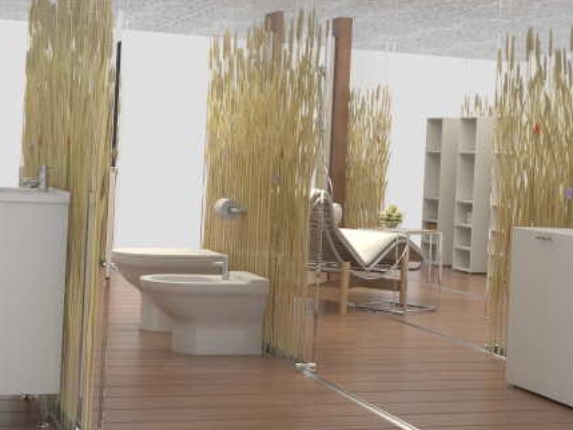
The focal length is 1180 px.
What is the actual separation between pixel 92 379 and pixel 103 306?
0.26m

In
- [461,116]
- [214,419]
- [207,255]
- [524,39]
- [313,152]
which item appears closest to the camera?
[214,419]

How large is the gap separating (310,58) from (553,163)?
4.36 ft

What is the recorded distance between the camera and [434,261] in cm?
1195

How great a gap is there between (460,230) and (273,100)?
570cm

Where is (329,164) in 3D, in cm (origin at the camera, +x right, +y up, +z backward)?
(42, 50, -1165)

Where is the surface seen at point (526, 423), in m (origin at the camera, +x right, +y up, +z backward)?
(0.94, -0.82, -4.69)

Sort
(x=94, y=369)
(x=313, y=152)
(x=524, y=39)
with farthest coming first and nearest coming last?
(x=524, y=39)
(x=313, y=152)
(x=94, y=369)

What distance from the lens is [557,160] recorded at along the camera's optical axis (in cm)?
578

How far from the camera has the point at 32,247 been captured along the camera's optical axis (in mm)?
4143

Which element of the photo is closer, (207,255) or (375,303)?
(207,255)

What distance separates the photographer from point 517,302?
540 centimetres

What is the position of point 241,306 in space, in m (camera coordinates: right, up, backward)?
(-0.23, -0.45, -5.94)

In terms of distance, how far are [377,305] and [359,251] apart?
43cm

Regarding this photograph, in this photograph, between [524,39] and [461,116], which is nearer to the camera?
[524,39]

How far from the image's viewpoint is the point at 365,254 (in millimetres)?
8103

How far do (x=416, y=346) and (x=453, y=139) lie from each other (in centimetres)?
546

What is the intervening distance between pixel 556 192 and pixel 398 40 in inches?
461

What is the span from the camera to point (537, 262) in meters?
5.25

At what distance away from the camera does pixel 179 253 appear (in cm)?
666

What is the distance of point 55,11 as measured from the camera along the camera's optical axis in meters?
4.66

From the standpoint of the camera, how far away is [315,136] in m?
5.53

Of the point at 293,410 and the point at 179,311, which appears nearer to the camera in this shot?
the point at 293,410
